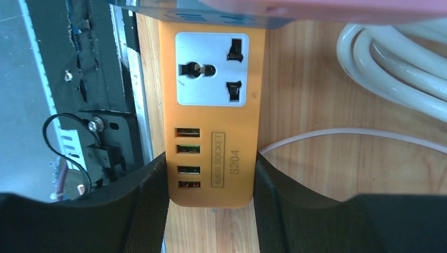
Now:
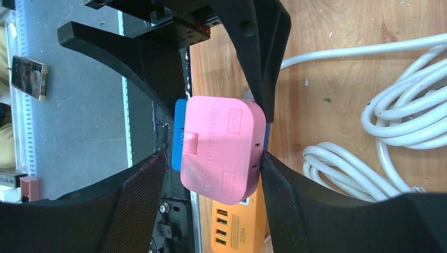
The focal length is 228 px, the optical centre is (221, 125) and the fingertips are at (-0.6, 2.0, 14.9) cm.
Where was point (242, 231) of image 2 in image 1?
[232, 155]
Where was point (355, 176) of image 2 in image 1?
out of view
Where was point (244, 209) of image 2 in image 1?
[235, 115]
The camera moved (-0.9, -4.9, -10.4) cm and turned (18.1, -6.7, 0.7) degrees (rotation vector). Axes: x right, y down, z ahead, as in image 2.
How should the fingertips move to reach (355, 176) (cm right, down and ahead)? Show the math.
Match in image 1: out of view, so can't triangulate
Depth by eye ≈ 16.8 cm
Right of the camera ≈ 10.0 cm
Down from the camera ≈ 3.9 cm
Offset = (right, down, depth) - fingertips = (10.0, 3.9, 16.8) - (-0.6, 2.0, 14.9) = (10.6, 1.9, 1.9) cm
Would the fingertips close on that exact spot? no
